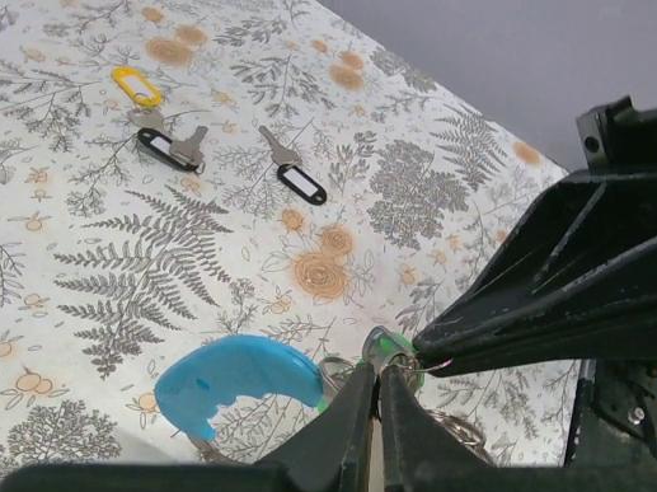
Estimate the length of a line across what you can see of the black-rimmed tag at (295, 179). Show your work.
True size ≈ 4.7 cm
Edge pixels: (281, 166), (323, 203)
Size in the image = √((323 - 281)² + (203 - 166)²) = 56 px
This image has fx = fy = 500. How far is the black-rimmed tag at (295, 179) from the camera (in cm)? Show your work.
Depth = focal length × true size / size in the image = 500 × 4.7 / 56 = 42.0 cm
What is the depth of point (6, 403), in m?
0.25
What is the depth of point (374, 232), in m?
0.43
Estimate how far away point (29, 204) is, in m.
0.31
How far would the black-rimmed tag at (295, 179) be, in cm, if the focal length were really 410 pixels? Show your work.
Depth = focal length × true size / size in the image = 410 × 4.7 / 56 = 34.4 cm
